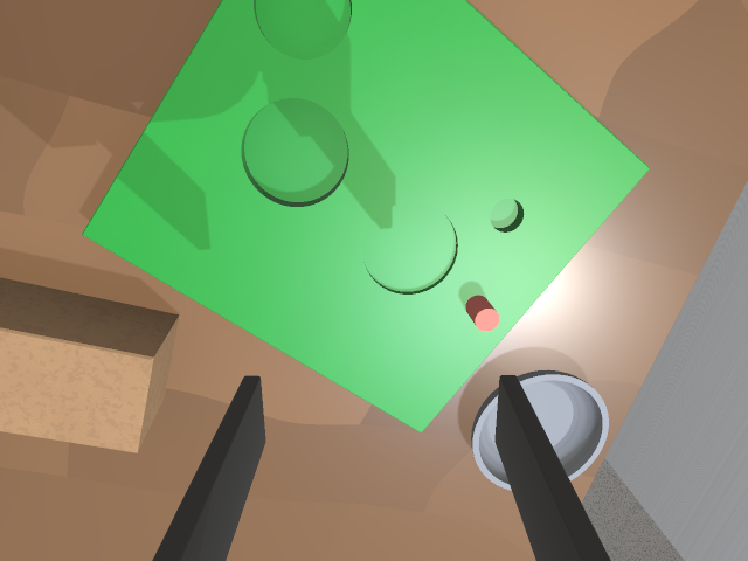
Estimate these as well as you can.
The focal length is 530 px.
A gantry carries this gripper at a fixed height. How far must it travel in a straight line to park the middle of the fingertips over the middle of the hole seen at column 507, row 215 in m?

0.072

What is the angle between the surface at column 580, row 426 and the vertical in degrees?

49

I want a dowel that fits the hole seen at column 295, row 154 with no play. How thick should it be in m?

0.041

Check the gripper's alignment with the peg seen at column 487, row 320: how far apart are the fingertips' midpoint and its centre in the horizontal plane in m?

0.053

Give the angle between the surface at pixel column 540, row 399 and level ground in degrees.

0

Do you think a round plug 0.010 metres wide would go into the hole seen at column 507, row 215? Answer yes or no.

yes

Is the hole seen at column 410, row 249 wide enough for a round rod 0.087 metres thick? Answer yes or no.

no

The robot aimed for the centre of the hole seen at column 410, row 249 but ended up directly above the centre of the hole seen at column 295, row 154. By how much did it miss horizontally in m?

0.060

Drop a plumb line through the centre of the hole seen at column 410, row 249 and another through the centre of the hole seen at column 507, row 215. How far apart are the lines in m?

0.043

